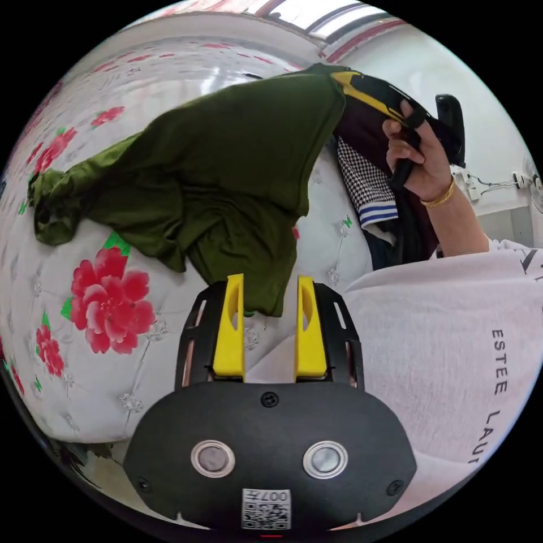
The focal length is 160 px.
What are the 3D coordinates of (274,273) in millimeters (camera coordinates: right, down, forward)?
(1, -3, 229)

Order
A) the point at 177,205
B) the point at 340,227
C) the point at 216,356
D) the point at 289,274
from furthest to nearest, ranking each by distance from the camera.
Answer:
the point at 340,227
the point at 289,274
the point at 177,205
the point at 216,356

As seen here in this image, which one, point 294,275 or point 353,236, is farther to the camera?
point 353,236

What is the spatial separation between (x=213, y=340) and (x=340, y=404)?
0.062 m

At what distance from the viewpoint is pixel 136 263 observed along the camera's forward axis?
154 millimetres

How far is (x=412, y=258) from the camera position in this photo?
1.430 ft

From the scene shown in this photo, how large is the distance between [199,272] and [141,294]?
81 mm

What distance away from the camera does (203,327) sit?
0.076 meters

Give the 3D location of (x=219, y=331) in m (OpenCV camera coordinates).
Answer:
(-0.028, 0.028, 0.075)

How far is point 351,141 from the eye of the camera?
13.30 inches

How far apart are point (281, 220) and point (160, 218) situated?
0.565 feet

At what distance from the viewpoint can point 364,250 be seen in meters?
0.383

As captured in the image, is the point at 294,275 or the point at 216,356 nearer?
the point at 216,356

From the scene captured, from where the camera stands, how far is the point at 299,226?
0.918ft

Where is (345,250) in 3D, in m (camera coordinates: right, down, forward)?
(0.161, -0.056, 0.337)

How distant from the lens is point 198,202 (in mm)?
196

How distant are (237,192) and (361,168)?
0.402 m

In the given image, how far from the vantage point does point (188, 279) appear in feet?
0.604

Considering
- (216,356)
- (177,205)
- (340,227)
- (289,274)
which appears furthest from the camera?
(340,227)

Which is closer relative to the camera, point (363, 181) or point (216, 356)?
point (216, 356)

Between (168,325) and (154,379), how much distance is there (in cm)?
7.8

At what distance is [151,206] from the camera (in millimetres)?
162

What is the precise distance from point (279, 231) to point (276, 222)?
1.5cm
